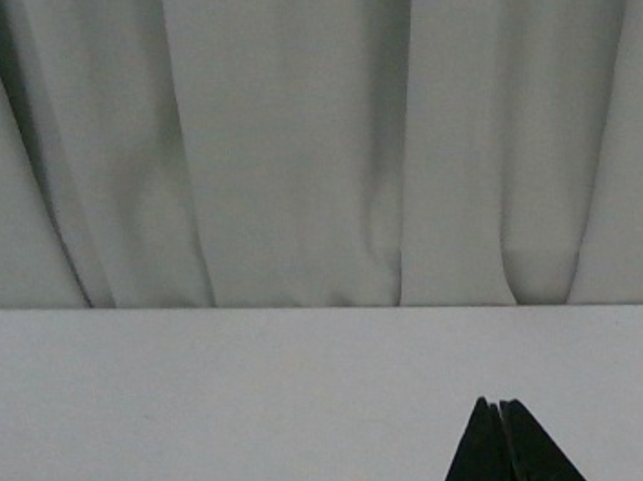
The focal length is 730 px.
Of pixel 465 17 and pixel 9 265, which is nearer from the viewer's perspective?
pixel 465 17

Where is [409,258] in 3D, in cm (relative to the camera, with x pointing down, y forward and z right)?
(1.3, 51.0, 6.3)

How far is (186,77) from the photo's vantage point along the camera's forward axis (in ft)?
1.43

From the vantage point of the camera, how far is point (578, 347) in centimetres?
49.1

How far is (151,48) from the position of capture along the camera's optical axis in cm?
44.8

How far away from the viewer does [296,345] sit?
52.5 centimetres

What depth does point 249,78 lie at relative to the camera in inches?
17.02

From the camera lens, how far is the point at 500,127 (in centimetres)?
43.5

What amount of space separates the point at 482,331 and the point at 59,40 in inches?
13.11

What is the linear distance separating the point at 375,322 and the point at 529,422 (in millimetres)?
455

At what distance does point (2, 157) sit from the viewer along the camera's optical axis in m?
0.50

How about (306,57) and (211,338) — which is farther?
(211,338)

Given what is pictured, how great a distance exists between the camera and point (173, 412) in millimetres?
478

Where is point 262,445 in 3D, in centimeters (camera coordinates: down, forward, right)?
(12.5, 44.5, -3.5)

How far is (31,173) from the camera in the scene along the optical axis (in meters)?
0.52

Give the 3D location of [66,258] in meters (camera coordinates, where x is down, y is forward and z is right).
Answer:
(0.014, 0.563, -0.187)

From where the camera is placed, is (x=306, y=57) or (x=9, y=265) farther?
(x=9, y=265)

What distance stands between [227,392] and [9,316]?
8.19 inches

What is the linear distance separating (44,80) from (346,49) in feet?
0.63

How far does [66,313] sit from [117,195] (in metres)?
0.13

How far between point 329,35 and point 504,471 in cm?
36.7
